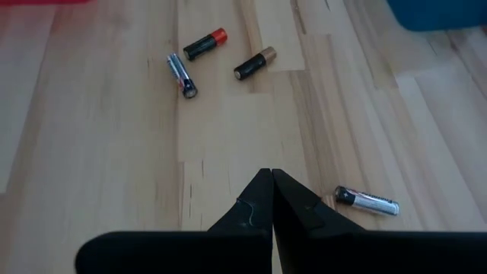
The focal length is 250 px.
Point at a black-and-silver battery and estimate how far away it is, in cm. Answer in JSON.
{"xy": [377, 205], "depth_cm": 19.6}
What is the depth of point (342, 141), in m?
0.23
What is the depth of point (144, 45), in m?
0.26
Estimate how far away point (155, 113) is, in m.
0.23
